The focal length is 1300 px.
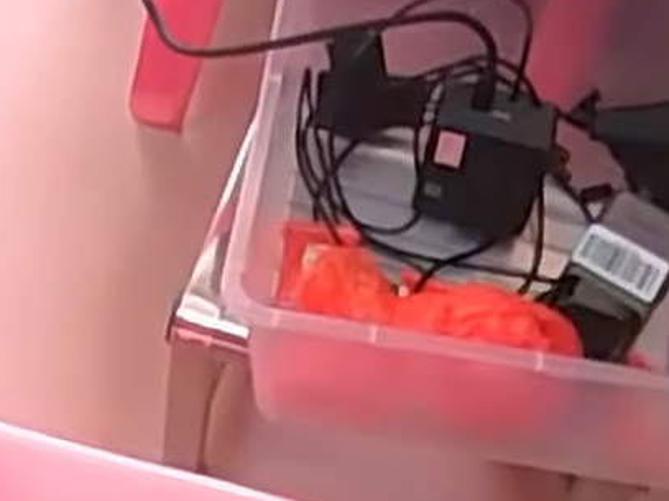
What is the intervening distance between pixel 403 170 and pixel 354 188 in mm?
36

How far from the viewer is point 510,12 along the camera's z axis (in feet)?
2.600

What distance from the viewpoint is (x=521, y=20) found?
0.798 metres

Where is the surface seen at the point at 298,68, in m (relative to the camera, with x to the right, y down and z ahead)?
(-0.023, -0.116, 0.820)

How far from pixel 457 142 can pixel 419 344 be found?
20.6 cm

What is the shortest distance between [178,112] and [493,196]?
387 millimetres

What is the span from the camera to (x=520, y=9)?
2.588ft

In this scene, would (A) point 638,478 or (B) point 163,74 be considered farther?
(B) point 163,74

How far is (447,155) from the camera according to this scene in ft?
2.565

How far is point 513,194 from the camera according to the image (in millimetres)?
795

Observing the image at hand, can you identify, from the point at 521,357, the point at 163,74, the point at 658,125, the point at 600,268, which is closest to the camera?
the point at 521,357

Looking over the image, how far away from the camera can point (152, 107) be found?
3.632 ft

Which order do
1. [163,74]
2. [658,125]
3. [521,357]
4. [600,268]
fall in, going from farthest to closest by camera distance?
1. [163,74]
2. [658,125]
3. [600,268]
4. [521,357]

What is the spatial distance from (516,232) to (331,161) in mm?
127

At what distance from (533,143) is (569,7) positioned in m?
0.135

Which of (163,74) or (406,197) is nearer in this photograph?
(406,197)

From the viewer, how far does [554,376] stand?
0.614m

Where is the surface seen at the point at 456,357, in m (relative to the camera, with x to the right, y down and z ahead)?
(0.056, 0.049, 0.607)

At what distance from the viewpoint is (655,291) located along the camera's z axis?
0.768 meters

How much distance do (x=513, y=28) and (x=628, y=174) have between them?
0.129 m

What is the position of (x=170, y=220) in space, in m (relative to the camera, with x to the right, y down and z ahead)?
(-0.189, -0.034, 1.480)

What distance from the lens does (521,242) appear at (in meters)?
0.830

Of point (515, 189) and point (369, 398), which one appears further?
point (515, 189)
